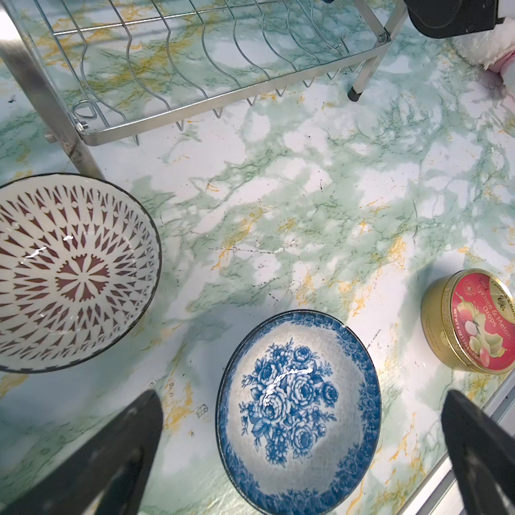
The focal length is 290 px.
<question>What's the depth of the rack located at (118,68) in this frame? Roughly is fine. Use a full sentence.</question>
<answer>The camera sees the rack at a depth of 0.29 m.</answer>
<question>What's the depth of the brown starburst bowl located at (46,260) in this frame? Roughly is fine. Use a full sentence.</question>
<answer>The camera sees the brown starburst bowl located at (46,260) at a depth of 0.21 m.</answer>
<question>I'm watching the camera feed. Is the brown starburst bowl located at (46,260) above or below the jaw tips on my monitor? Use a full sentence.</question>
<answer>The brown starburst bowl located at (46,260) appears above the jaw tips in the picture.</answer>
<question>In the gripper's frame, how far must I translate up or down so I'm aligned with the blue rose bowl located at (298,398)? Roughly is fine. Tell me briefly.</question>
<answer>You'd move 0.13 m down.</answer>
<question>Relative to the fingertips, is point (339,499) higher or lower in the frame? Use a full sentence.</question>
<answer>In the frame, point (339,499) appears lower than the fingertips.</answer>
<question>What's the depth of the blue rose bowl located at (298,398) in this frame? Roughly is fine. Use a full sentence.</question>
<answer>The camera sees the blue rose bowl located at (298,398) at a depth of 0.24 m.</answer>
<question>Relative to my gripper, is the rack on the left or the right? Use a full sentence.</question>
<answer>For alignment with the rack, the direction of travel is left.</answer>
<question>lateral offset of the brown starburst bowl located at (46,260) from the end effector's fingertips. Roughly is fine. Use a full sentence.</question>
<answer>The lateral offset of the brown starburst bowl located at (46,260) from the gripper fingertips is 0.18 m left.</answer>
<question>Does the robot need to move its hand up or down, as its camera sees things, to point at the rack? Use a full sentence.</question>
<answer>Seen from the hand camera, aiming at the rack calls for a shift up.</answer>
